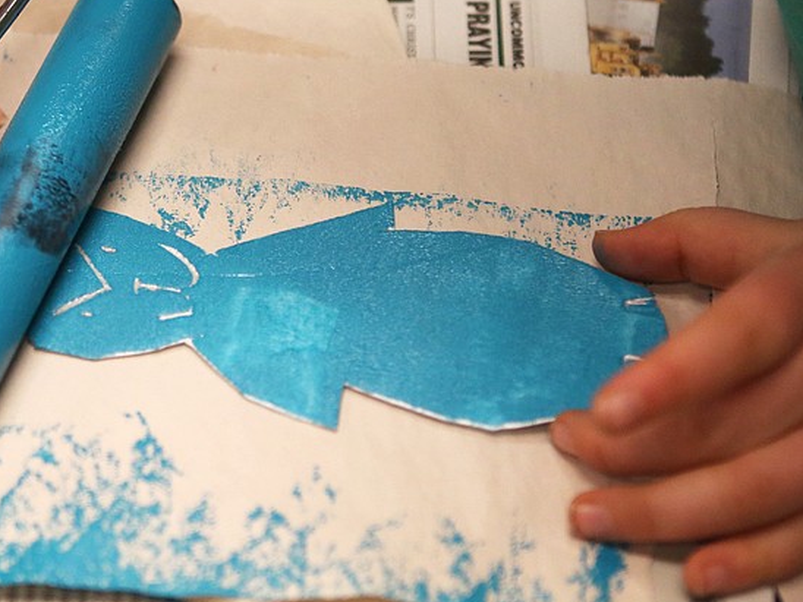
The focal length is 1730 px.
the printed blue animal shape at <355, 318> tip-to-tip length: 6.2 inches
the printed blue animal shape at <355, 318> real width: 2.2 inches
